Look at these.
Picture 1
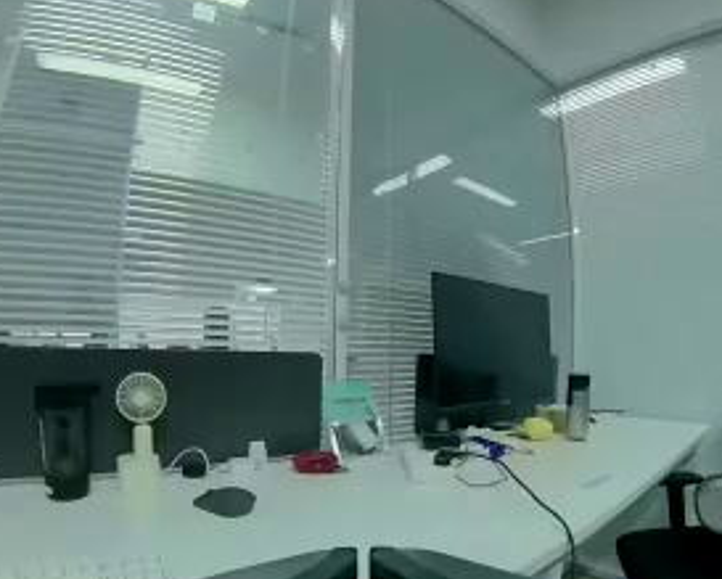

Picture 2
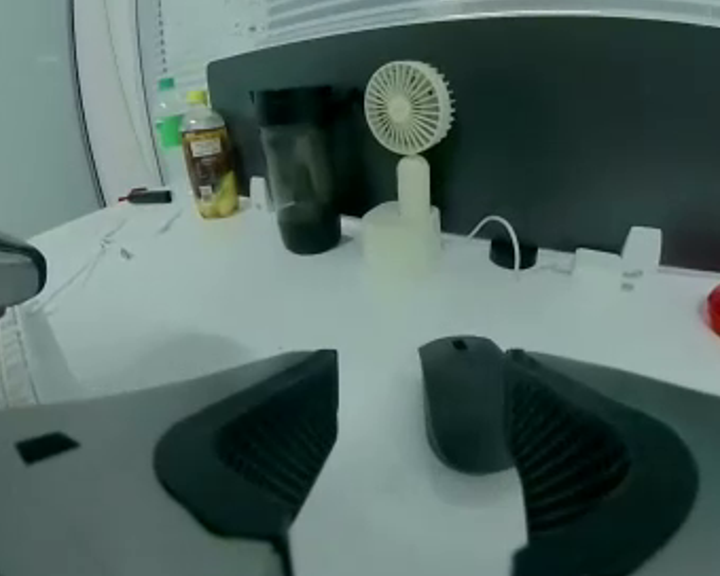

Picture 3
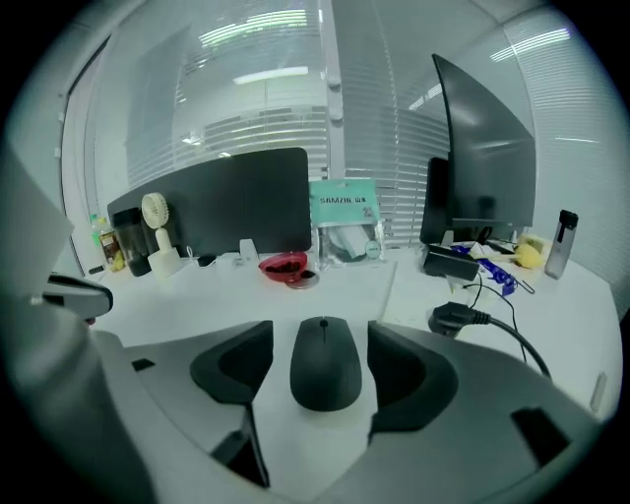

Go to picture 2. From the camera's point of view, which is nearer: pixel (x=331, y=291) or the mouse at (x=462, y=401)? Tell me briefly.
The mouse at (x=462, y=401) is the nearer one.
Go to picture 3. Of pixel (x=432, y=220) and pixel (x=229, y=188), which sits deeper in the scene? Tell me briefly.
Pixel (x=432, y=220), it's more distant.
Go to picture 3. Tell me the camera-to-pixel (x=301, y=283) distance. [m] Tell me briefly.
The camera is 0.267 meters from pixel (x=301, y=283).
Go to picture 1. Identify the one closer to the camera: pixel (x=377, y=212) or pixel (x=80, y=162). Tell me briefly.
Pixel (x=80, y=162), by the look of it.
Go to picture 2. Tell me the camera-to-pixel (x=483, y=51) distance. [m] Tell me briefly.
That's 0.225 meters.
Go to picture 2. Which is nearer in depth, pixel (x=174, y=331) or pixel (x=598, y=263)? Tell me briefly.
Pixel (x=598, y=263) is the nearer one.
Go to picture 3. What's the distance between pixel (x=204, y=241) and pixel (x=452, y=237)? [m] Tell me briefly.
About 0.718 meters, straight-line.
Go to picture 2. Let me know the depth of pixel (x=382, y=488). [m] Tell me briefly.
About 0.175 meters from the camera.
